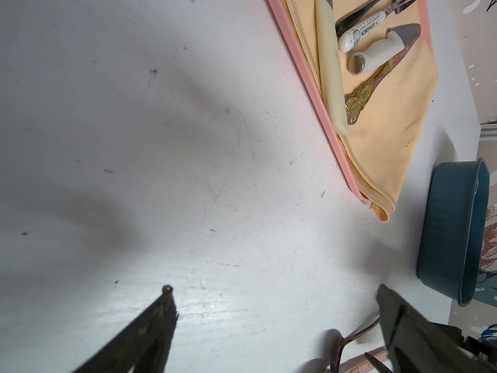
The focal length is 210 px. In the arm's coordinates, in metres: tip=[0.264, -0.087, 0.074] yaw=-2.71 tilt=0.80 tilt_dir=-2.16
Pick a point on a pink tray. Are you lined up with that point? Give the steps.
Pink tray: at (301, 57)
Going straight down, the gripper lands at: (216, 254)
Error right in the picture ~ 0.067 m
Error up in the picture ~ 0.132 m
Picture right, in the arm's axes = (cos(yaw), sin(yaw)) = (cos(-2.71), sin(-2.71)) = (-0.908, -0.418)
Picture up, in the arm's axes = (-sin(yaw), cos(yaw)) = (0.418, -0.908)
Move = error right * picture right + error up * picture up = 0.067 * (-0.908, -0.418) + 0.132 * (0.418, -0.908) = (-0.006, -0.148) m
Target = tip + move = (0.264, -0.087) + (-0.006, -0.148) = (0.258, -0.235) m
Length of the move = sqrt((-0.006)**2 + (-0.148)**2) = 0.148 m
Lined up (within 0.02 m)? 0.148 >= 0.02, so no
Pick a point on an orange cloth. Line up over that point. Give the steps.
Orange cloth: at (379, 143)
Going straight down, the gripper lands at: (216, 254)
Error right in the picture ~ 0.198 m
Error up in the picture ~ 0.075 m
Picture right, in the arm's axes = (cos(yaw), sin(yaw)) = (cos(-2.71), sin(-2.71)) = (-0.908, -0.418)
Picture up, in the arm's axes = (-sin(yaw), cos(yaw)) = (0.418, -0.908)
Move = error right * picture right + error up * picture up = 0.198 * (-0.908, -0.418) + 0.075 * (0.418, -0.908) = (-0.148, -0.151) m
Target = tip + move = (0.264, -0.087) + (-0.148, -0.151) = (0.116, -0.238) m
Length of the move = sqrt((-0.148)**2 + (-0.151)**2) = 0.211 m
Lined up already (within 0.02 m)? 0.211 >= 0.02, so no
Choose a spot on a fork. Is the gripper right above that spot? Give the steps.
Fork: at (366, 25)
Going straight down, the gripper lands at: (216, 254)
Error right in the picture ~ 0.145 m
Error up in the picture ~ 0.176 m
Picture right, in the arm's axes = (cos(yaw), sin(yaw)) = (cos(-2.71), sin(-2.71)) = (-0.908, -0.418)
Picture up, in the arm's axes = (-sin(yaw), cos(yaw)) = (0.418, -0.908)
Move = error right * picture right + error up * picture up = 0.145 * (-0.908, -0.418) + 0.176 * (0.418, -0.908) = (-0.058, -0.220) m
Target = tip + move = (0.264, -0.087) + (-0.058, -0.220) = (0.206, -0.307) m
Length of the move = sqrt((-0.058)**2 + (-0.220)**2) = 0.228 m
Lined up (within 0.02 m)? 0.228 >= 0.02, so no
